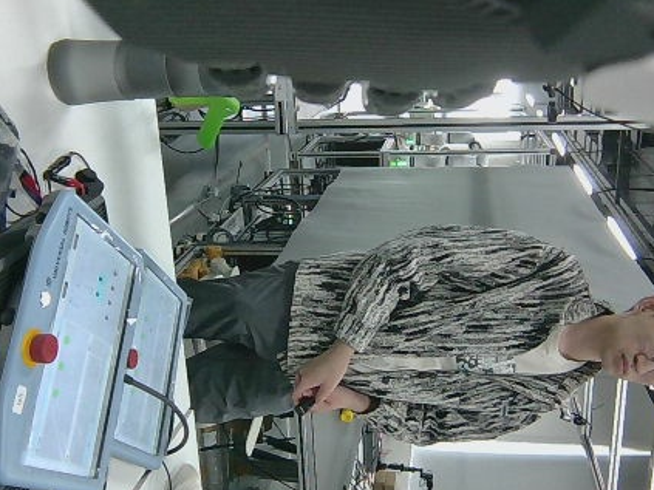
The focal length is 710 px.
When the spot at pixel 450,74 and the spot at pixel 84,444 are compared by distance to the camera, the closer is the spot at pixel 450,74.
The spot at pixel 557,381 has a depth from the camera of 1.60 m.
The straight-line distance between the spot at pixel 456,275 and the spot at pixel 84,444 is 1.01 m.
Measured from the camera, the spot at pixel 5,59 is 0.82 m away.
Measured from the camera, the spot at pixel 568,360 is 1.57 m away.
In camera coordinates, the spot at pixel 456,275 has a depth of 1.62 m.
The range from the camera to the spot at pixel 283,296 is 1.72 m.
The 3D distance between the spot at pixel 283,296 and the spot at pixel 450,74 comes to 1.63 m.
